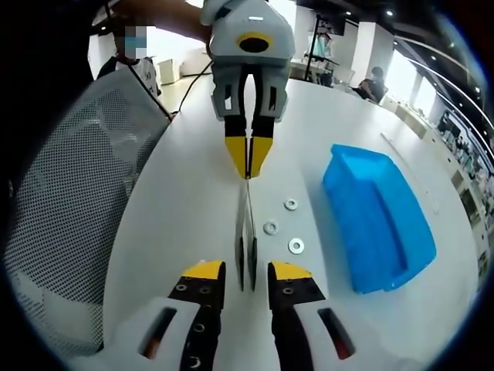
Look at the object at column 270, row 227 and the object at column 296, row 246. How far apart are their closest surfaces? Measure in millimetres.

16

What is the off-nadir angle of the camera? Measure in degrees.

41

